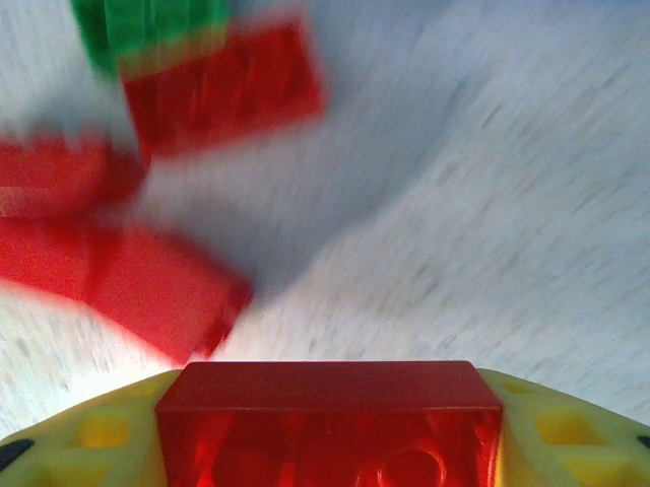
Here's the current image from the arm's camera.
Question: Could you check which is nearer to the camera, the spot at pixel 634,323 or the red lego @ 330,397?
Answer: red lego @ 330,397

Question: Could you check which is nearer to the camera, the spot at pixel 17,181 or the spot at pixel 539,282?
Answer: spot at pixel 17,181

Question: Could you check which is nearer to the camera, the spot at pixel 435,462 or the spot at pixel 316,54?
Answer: spot at pixel 435,462

